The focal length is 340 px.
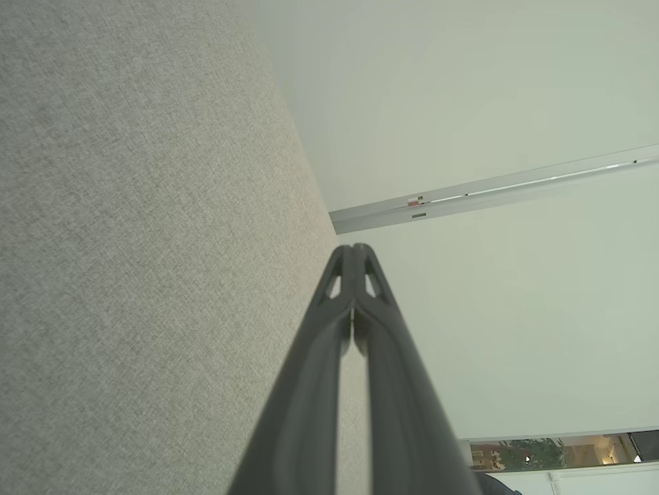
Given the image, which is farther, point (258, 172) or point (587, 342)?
point (587, 342)

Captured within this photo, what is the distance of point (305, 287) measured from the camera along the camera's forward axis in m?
0.361

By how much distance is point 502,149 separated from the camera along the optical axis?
689 mm

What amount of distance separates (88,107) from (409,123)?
0.636 metres

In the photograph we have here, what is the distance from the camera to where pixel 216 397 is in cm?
21.9

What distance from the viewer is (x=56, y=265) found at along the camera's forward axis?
0.143m

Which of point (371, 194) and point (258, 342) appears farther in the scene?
point (371, 194)

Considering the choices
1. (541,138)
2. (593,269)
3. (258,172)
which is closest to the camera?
(258,172)

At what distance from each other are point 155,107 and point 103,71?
0.108 ft

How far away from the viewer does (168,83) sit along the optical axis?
214 mm

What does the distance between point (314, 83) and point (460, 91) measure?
296 mm

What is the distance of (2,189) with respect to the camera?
128 mm

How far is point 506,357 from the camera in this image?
0.998 meters

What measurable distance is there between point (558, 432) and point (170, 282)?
141.9 cm

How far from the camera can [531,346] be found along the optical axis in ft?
3.147

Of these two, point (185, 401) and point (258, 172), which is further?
point (258, 172)

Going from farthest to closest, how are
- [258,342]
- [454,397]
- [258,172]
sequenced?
1. [454,397]
2. [258,172]
3. [258,342]

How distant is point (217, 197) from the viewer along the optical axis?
243 millimetres

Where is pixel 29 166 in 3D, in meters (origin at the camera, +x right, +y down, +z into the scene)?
(-0.125, -0.034, 0.137)

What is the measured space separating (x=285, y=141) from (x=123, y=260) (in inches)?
9.86

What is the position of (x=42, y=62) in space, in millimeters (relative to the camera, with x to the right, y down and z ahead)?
(-128, -83, 144)

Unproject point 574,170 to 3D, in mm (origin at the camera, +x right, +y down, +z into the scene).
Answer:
(522, -163, 680)

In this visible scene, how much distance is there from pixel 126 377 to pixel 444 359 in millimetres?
1040
